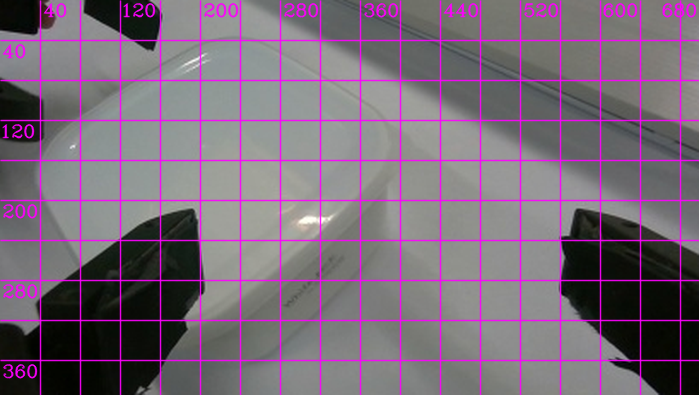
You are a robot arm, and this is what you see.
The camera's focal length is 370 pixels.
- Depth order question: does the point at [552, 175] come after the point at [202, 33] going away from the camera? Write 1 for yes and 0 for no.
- 0
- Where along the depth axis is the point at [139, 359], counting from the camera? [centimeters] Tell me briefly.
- 6.3 cm, roughly.
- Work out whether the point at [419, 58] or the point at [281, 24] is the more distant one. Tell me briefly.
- The more distant is the point at [281, 24].
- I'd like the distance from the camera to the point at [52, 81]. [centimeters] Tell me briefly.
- Its depth is about 28.9 cm.
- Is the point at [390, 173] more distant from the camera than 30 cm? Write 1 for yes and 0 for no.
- 0
